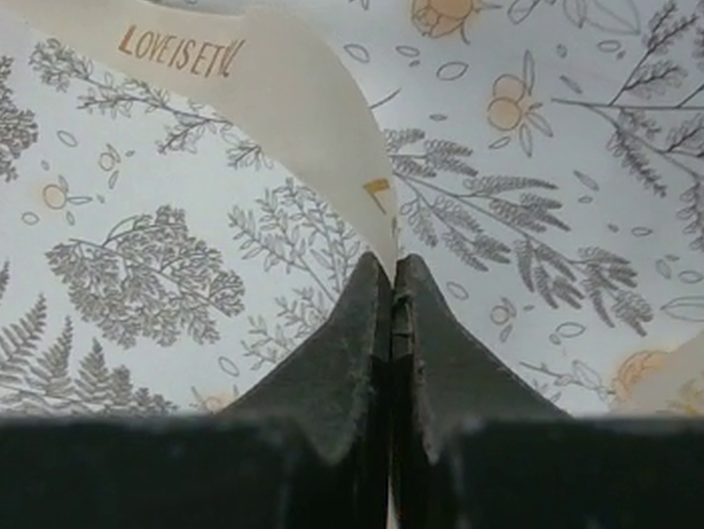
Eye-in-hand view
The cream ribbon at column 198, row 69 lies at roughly 26.0 cm from the camera.
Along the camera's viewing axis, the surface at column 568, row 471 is 3.3 cm out.
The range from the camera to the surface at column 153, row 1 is 25.8 cm.
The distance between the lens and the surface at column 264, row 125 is 26.0 cm.
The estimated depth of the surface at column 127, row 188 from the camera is 28.2 cm.
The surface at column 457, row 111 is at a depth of 24.6 cm.
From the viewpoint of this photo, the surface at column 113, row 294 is 29.7 cm away.
